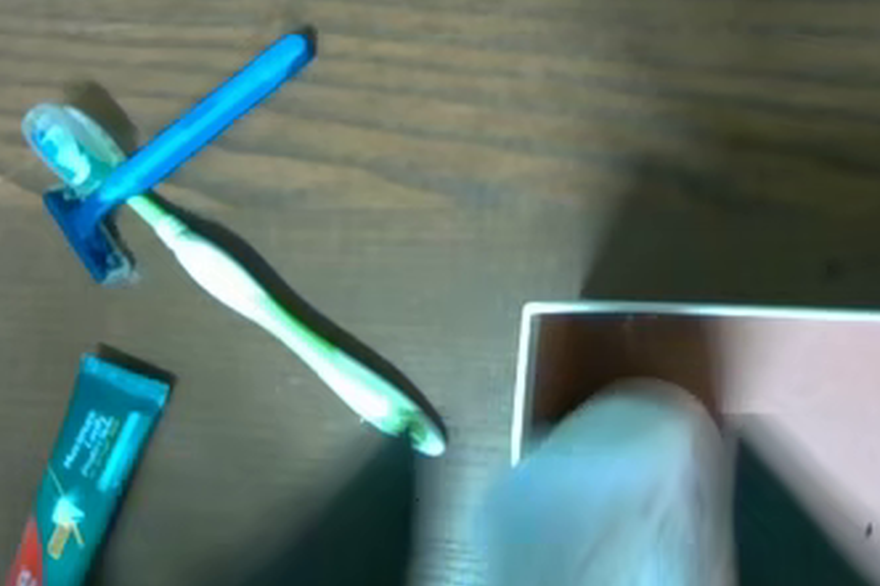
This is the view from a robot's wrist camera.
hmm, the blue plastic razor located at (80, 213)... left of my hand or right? left
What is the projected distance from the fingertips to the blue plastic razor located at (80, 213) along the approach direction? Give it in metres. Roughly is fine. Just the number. 0.20
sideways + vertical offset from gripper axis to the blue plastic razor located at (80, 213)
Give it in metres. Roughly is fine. left by 0.18; down by 0.07
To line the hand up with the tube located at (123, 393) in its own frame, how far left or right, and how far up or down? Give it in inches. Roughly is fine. left by 6; down by 5
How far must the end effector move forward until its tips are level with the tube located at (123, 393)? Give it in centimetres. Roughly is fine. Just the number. 17
